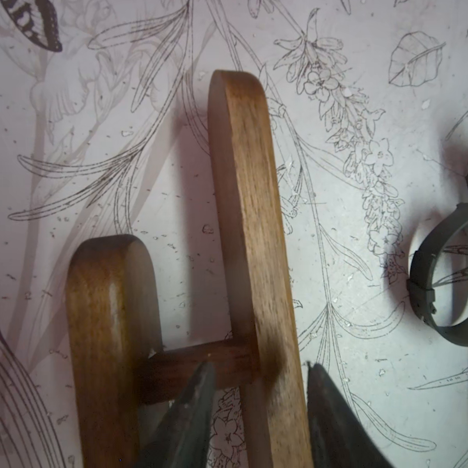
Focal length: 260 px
Q: Which way and how far, horizontally and vertically, to line the fingers up with the brown wooden stand at [112, 296] in millimetres?
A: Left: 59 millimetres; up: 19 millimetres.
Q: How far ahead of the fingertips, along the gripper's axis, is the brown wooden stand at [112, 296] in millimetres?
A: About 19 millimetres.
